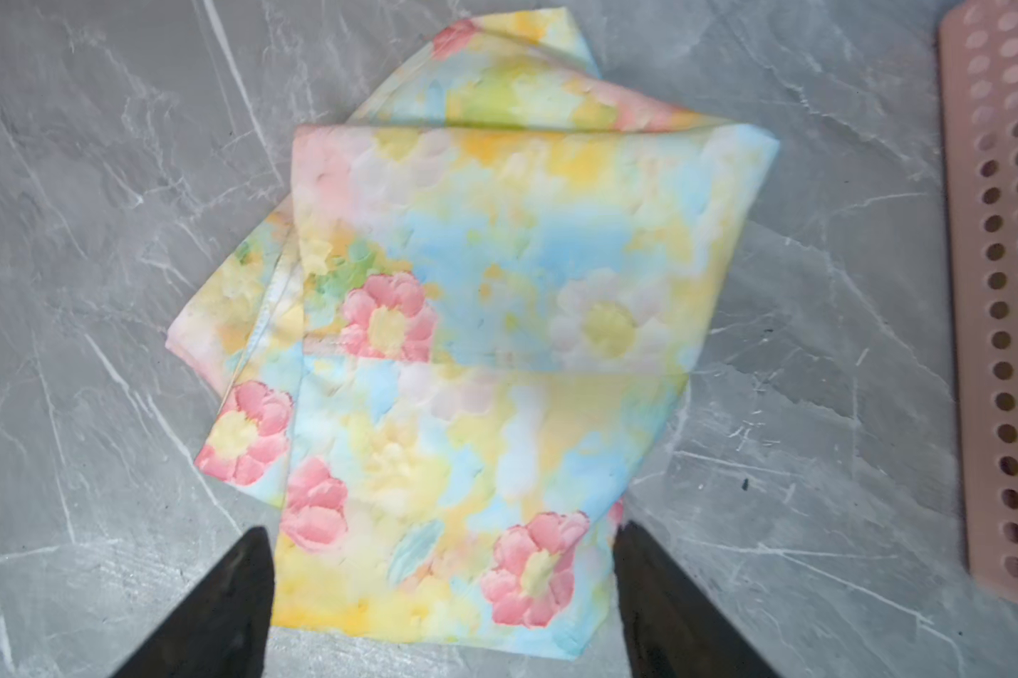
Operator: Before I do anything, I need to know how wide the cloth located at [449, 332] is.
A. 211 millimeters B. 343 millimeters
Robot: A
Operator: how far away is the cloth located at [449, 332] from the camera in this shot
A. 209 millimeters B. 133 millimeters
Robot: A
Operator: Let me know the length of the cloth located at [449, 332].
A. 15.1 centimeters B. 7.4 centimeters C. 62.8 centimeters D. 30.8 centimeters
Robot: D
